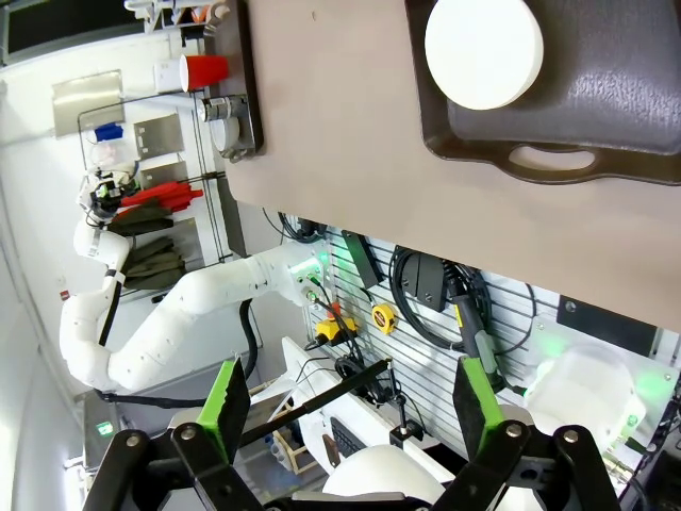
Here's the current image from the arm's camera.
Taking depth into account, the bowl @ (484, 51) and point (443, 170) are 16.9 cm apart.
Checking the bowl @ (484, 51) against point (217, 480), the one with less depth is point (217, 480).
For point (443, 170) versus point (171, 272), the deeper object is point (171, 272).
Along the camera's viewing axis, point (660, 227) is 23.3 cm out.
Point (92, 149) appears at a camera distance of 304.5 cm.
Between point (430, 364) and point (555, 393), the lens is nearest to point (555, 393).
